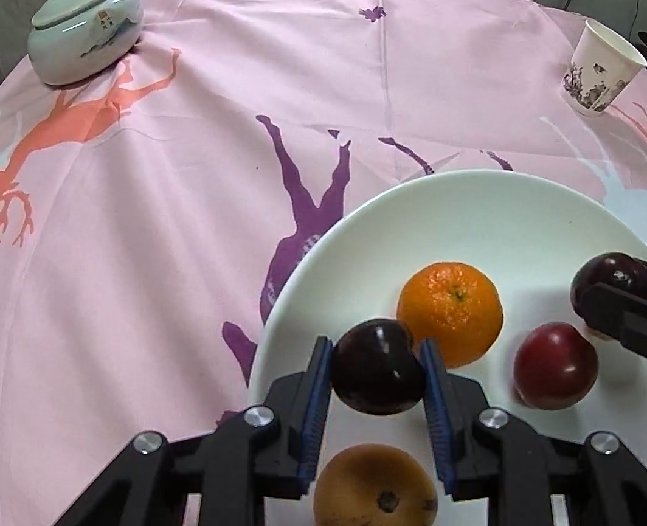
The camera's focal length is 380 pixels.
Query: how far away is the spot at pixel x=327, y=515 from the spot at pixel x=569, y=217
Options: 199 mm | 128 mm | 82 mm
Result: 199 mm
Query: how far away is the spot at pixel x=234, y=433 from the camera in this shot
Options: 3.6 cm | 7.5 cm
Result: 7.5 cm
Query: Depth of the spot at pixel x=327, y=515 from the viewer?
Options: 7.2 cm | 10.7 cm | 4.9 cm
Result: 10.7 cm
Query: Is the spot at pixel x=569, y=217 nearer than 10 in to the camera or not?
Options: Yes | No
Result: Yes
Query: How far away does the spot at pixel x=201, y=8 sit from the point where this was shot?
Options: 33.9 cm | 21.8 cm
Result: 33.9 cm
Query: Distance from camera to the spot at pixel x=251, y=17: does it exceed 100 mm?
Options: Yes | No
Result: Yes
